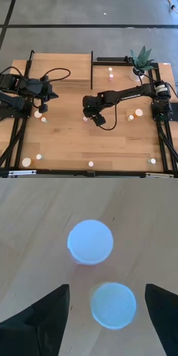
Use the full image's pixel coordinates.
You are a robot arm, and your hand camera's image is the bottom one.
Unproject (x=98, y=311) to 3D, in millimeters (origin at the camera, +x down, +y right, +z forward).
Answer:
(25, 5, 93)

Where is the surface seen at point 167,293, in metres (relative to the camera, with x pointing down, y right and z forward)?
(0.015, 0.044, 0.092)

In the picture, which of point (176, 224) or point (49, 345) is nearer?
point (49, 345)

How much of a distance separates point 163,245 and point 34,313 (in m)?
0.139

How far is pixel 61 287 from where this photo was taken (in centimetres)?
10.1

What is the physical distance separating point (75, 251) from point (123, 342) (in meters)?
0.108

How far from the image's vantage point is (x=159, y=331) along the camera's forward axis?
90 mm

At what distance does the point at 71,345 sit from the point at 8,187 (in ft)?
0.528

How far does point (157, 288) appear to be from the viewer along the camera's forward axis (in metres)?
0.100

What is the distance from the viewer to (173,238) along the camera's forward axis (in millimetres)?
162

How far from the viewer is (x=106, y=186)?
162mm

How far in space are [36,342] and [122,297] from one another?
5.1 cm

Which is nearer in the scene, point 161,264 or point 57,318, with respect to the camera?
point 57,318

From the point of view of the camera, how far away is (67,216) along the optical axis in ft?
0.520

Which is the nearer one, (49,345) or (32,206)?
(49,345)

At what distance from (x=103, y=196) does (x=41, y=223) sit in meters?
0.065

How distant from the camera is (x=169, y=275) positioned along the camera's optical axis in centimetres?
16.0

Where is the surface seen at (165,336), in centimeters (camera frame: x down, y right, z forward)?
(3.5, 3.9, 8.3)

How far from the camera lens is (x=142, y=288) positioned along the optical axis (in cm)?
15.8

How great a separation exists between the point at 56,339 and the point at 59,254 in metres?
0.086

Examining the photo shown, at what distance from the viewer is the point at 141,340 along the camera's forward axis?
0.511ft
